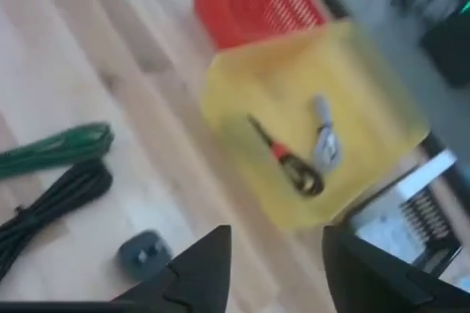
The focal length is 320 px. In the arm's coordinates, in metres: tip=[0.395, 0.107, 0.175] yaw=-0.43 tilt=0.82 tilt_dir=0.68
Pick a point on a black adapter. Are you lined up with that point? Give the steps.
Black adapter: at (142, 250)
Going straight down, the gripper lands at: (161, 275)
Error right in the image ~ -0.023 m
Error up in the image ~ 0.014 m
Image right, in the arm's axes = (cos(yaw), sin(yaw)) = (cos(-0.43), sin(-0.43)) = (0.909, -0.417)
Image up, in the arm's axes = (-sin(yaw), cos(yaw)) = (0.417, 0.909)
Move = error right * image right + error up * image up = -0.023 * (0.909, -0.417) + 0.014 * (0.417, 0.909) = (-0.015, 0.022) m
Goal = tip + move = (0.395, 0.107) + (-0.015, 0.022) = (0.380, 0.129) m
Distance to move = sqrt((-0.015)**2 + 0.022**2) = 0.027 m
Lined up (within 0.02 m)? 0.027 >= 0.02, so no
